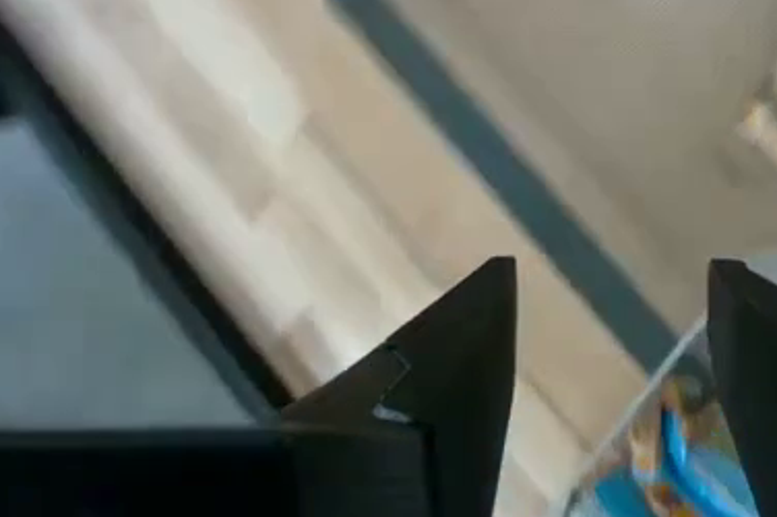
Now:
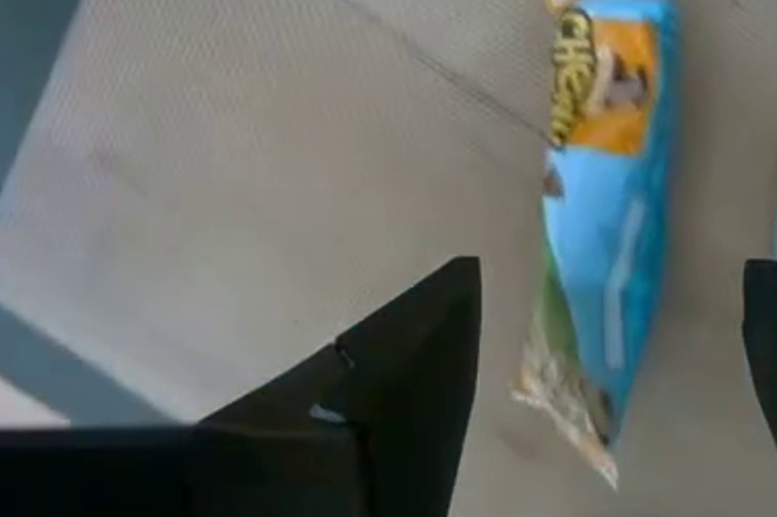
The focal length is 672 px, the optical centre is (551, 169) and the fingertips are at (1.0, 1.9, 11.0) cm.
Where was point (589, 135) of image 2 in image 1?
out of view
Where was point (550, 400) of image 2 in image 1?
[774, 118]
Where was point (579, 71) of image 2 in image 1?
out of view
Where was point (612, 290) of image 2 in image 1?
out of view
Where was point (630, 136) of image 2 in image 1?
out of view
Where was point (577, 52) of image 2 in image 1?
out of view
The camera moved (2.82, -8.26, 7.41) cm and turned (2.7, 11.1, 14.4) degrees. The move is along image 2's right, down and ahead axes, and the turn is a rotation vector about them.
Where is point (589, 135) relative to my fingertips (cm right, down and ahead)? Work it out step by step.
Same point in image 1: out of view, so can't triangulate
Depth by eye ~ 15.2 cm
Right of the camera = (x - centre x) * depth / focal length = (589 - 551) * 15.2 / 672 = 0.9 cm
Down from the camera = (y - centre y) * depth / focal length = (135 - 169) * 15.2 / 672 = -0.8 cm
From the fingertips = (right, down, depth) - fingertips = (0.9, -0.8, 15.2) - (1.0, 1.9, 11.0) = (-0.1, -2.7, 4.2) cm
If I closed now, would that point be between the fingertips? no
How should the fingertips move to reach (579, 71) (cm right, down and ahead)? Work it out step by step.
Same point in image 1: out of view, so can't triangulate
Depth by eye ~ 15.3 cm
Right of the camera = (x - centre x) * depth / focal length = (579 - 551) * 15.3 / 672 = 0.6 cm
Down from the camera = (y - centre y) * depth / focal length = (71 - 169) * 15.3 / 672 = -2.2 cm
From the fingertips = (right, down, depth) - fingertips = (0.6, -2.2, 15.3) - (1.0, 1.9, 11.0) = (-0.4, -4.1, 4.3) cm
If I closed now, would that point be between the fingertips? no
